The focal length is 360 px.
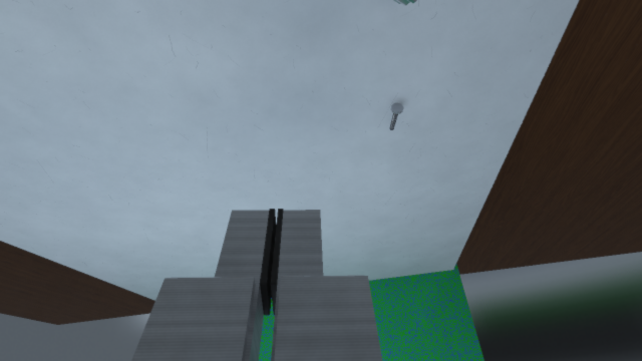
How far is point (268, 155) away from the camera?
0.41m

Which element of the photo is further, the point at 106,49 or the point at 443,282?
the point at 443,282

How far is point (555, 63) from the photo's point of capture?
5.172 ft

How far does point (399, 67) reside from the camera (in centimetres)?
31.4

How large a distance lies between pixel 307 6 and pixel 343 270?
0.63 meters

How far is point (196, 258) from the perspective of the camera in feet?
2.18

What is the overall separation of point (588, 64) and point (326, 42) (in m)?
1.82

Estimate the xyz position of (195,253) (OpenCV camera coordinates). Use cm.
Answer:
(-22.6, 13.1, 64.3)

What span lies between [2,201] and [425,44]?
0.53 metres

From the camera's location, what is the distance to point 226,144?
0.39 m

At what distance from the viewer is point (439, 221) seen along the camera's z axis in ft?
1.99

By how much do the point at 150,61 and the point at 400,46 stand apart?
0.20 metres

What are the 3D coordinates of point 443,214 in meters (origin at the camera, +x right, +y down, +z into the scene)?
(0.200, 0.055, 0.583)

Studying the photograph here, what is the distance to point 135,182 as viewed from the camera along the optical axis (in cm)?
43.4

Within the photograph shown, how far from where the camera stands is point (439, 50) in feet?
0.99

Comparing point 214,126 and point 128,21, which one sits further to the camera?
point 214,126

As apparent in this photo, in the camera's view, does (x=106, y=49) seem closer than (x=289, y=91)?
Yes
